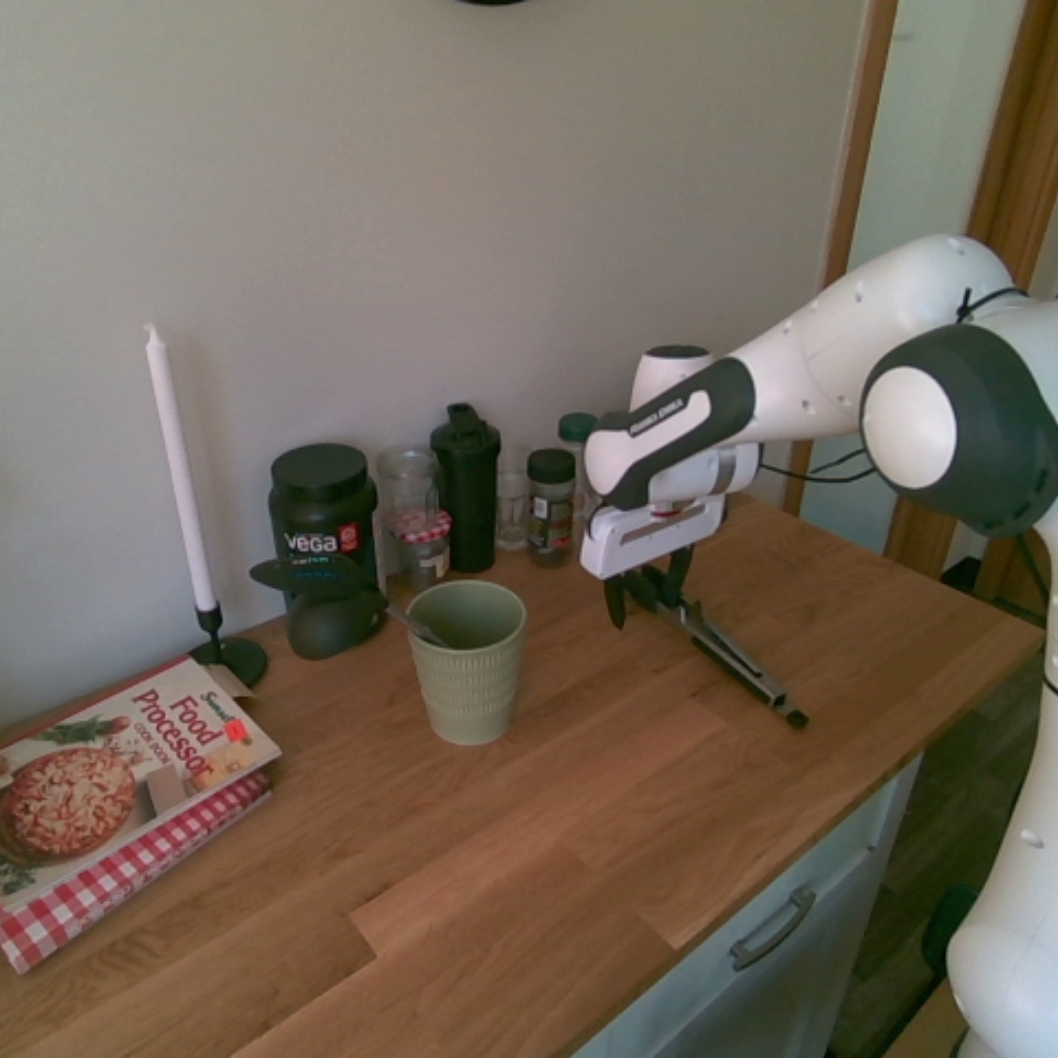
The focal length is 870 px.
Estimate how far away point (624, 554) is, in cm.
99.7
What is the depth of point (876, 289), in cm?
56.0
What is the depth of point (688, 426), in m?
0.725
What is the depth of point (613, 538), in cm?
97.4
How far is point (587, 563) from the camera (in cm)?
99.7
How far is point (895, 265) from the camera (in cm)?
55.1
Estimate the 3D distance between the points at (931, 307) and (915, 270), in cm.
2.6
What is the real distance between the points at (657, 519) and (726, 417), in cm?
31.7
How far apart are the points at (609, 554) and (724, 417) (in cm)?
31.9
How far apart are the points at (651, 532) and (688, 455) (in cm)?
27.0
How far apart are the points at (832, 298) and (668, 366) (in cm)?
29.6
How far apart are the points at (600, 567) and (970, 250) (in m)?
0.523
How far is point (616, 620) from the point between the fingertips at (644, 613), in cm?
5.1
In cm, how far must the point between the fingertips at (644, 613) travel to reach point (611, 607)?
6.0
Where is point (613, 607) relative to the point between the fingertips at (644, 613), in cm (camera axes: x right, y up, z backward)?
-4.5, 1.2, 4.0
